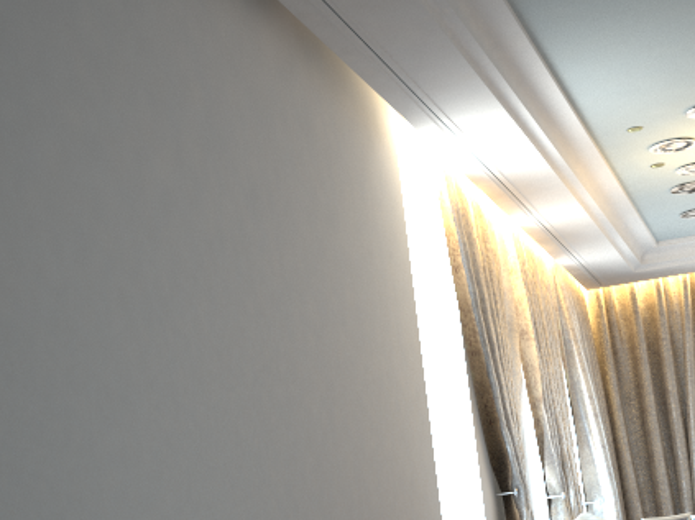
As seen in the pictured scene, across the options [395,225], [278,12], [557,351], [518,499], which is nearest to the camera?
[278,12]

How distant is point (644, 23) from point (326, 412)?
3.56m

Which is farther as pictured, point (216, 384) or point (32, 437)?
point (216, 384)

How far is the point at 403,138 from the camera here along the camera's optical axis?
36.7 feet

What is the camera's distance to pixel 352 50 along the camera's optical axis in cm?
895

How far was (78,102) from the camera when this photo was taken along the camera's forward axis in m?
6.03

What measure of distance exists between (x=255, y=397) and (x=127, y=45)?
6.08 ft

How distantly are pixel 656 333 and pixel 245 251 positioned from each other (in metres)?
11.3

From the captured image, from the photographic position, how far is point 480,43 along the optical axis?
30.6ft

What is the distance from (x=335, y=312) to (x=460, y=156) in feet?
10.1

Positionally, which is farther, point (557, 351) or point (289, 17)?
point (557, 351)

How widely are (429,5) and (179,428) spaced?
10.8 ft

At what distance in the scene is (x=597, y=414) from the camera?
16.3m

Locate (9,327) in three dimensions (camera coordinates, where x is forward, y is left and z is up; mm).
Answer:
(5181, 1184, -240)

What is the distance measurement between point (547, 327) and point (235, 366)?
8.28 m

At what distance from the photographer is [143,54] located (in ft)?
22.1

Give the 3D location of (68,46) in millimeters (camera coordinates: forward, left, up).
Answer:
(6036, 1122, 855)

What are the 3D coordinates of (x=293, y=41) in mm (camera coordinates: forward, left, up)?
(8946, 321, 1311)

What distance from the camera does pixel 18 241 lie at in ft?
17.6

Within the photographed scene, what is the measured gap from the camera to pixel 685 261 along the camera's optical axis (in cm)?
1711

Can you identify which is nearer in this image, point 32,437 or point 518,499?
point 32,437

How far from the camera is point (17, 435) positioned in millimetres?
5096

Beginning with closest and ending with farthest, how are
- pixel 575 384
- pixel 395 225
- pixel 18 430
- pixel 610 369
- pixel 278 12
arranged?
pixel 18 430, pixel 278 12, pixel 395 225, pixel 575 384, pixel 610 369
